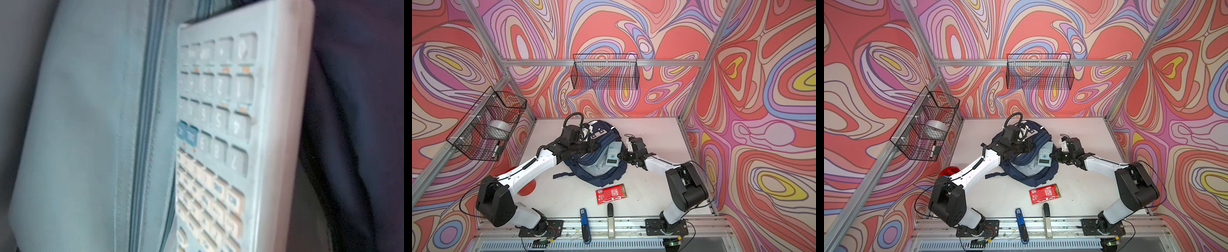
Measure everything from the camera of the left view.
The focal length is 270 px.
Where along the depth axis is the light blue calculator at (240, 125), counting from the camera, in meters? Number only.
0.080
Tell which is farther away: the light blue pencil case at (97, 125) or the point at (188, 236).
light blue pencil case at (97, 125)
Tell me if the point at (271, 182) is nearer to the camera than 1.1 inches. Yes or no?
no
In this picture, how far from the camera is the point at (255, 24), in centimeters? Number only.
7.4
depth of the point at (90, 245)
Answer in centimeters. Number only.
16.1
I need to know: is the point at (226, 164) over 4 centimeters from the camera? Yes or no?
yes
